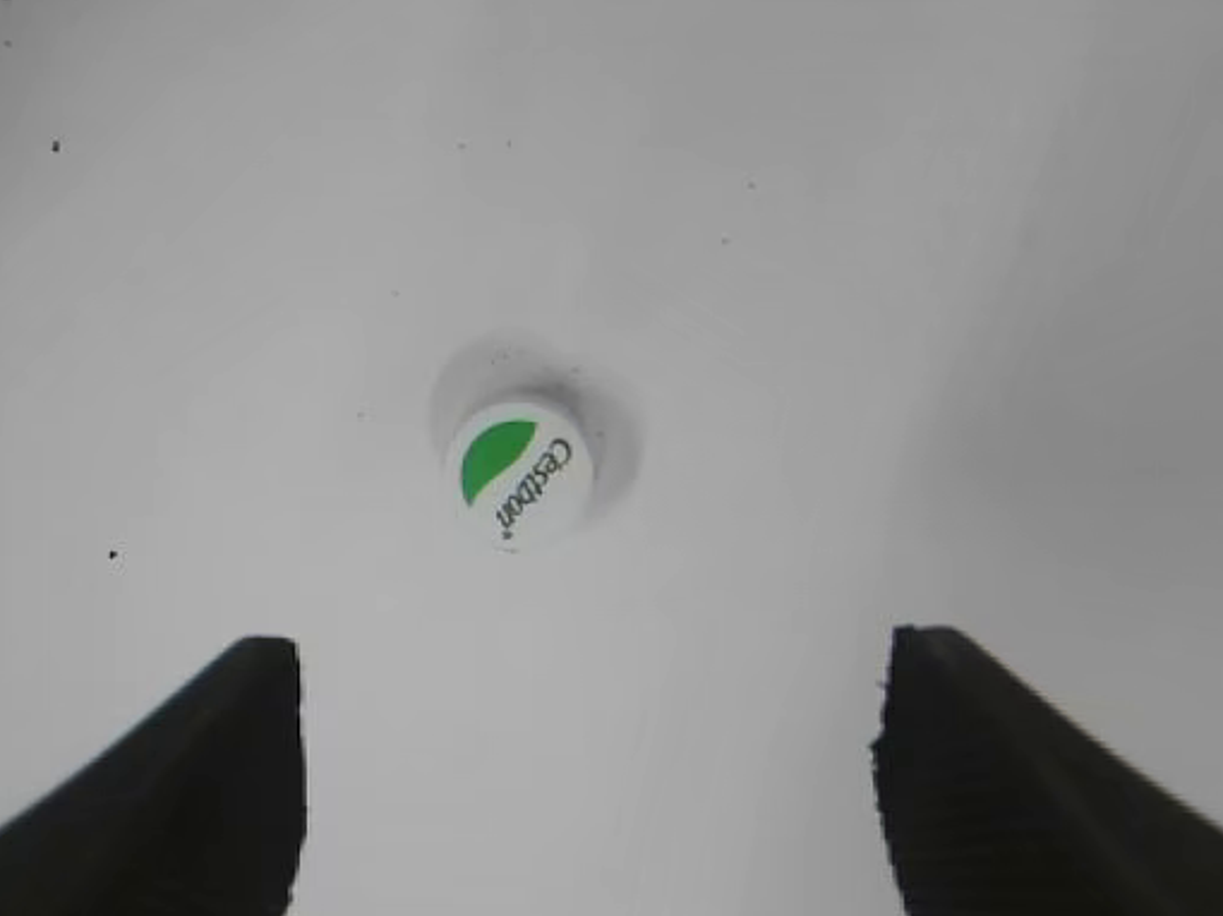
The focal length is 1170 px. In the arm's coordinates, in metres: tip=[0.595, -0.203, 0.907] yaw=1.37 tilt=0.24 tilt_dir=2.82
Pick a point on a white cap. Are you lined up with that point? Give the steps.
White cap: pixel (519, 459)
Spot straight below the gripper: (573, 489)
Error right in the picture ≈ -0.011 m
Error up in the picture ≈ 0.007 m
Picture right, in the arm's axes = (cos(yaw), sin(yaw)) = (cos(1.37), sin(1.37)) = (0.199, 0.980)
Picture up, in the arm's axes = (-sin(yaw), cos(yaw)) = (-0.980, 0.199)
Move = error right × picture right + error up × picture up = -0.011 × (0.199, 0.980) + 0.007 × (-0.980, 0.199) = (-0.009, -0.009) m
Target = tip + move = (0.595, -0.203) + (-0.009, -0.009) = (0.586, -0.212) m
Distance to move = √((-0.009)² + (-0.009)²) = 0.013 m
Lined up (within 0.02 m)? 0.013 < 0.02, so yes
